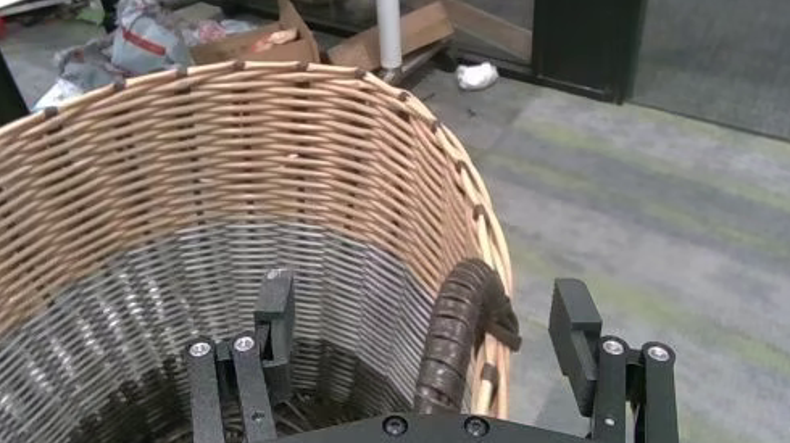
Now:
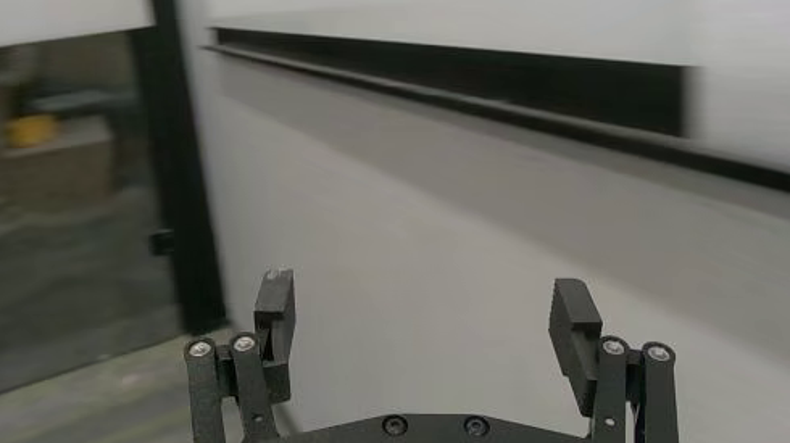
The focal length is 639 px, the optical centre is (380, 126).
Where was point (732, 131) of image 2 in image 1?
out of view
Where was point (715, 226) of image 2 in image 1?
out of view
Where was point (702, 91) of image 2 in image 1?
out of view
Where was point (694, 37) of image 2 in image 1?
out of view
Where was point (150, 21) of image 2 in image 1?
out of view
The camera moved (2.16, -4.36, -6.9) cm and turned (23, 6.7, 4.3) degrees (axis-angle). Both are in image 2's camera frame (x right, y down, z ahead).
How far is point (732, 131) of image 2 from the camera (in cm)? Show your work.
Match in image 1: out of view, so can't triangulate
Depth: about 35.3 cm
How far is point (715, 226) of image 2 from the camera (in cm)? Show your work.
Match in image 1: out of view, so can't triangulate
Depth: about 38.4 cm
